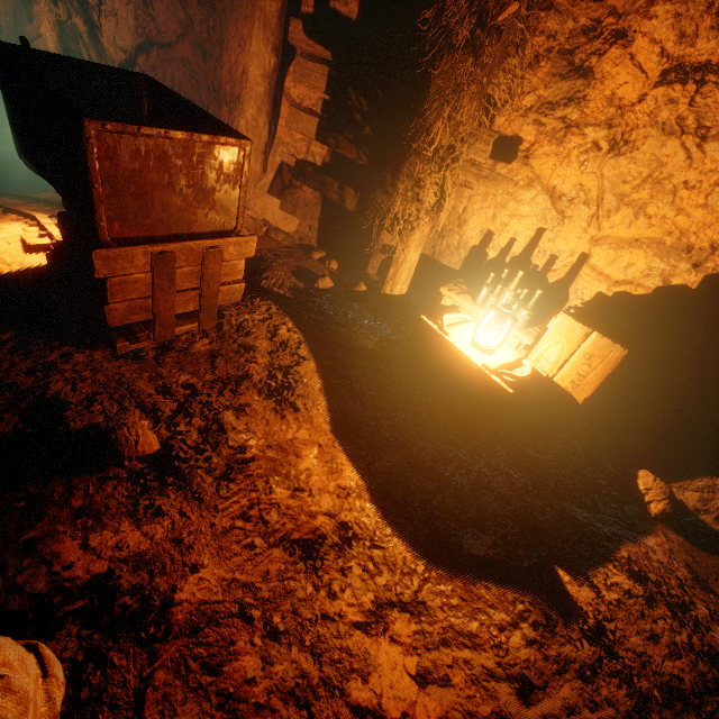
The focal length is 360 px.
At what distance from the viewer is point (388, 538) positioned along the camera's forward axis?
2.31 meters

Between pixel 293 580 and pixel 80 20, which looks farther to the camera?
pixel 80 20

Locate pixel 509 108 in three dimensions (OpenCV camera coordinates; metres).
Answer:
(1.36, -2.28, 3.27)

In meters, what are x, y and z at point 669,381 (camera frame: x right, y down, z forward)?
(2.85, 0.20, 3.31)

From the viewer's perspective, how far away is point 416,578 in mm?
2146

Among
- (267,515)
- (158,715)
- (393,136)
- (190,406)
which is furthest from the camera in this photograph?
(393,136)

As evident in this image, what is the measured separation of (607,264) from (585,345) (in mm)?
1058

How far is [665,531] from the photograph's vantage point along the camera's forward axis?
2863 millimetres

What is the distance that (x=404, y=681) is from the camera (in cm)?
171

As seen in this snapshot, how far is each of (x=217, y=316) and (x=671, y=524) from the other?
4219 mm

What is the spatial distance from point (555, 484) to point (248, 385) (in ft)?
8.91

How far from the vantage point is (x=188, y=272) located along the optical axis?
2.70 metres

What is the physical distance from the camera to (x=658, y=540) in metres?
2.77

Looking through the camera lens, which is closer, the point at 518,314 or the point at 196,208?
the point at 196,208

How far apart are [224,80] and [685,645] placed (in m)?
7.80

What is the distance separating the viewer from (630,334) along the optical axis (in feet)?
10.2

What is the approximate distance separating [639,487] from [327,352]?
114 inches

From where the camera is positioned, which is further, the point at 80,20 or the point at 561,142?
the point at 80,20

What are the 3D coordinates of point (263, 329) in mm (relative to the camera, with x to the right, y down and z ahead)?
(-877, -272, 3281)

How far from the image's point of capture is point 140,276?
8.05 ft

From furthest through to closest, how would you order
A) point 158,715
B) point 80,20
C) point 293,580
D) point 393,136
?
point 80,20
point 393,136
point 293,580
point 158,715

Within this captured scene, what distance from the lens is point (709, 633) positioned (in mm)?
2195

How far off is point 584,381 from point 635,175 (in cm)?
179
